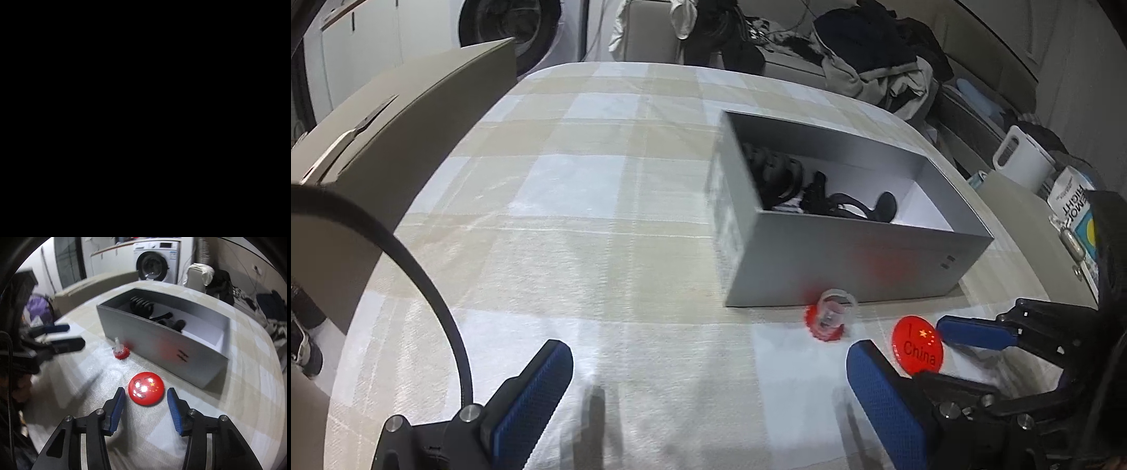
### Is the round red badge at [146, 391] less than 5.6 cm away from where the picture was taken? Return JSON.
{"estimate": false}

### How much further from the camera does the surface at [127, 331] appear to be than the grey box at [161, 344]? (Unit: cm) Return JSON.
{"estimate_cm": 2}

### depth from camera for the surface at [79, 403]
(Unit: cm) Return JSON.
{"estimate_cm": 12}

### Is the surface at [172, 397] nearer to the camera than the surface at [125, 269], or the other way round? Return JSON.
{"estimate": "surface at [172, 397]"}

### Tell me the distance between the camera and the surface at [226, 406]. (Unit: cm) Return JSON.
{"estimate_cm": 11}

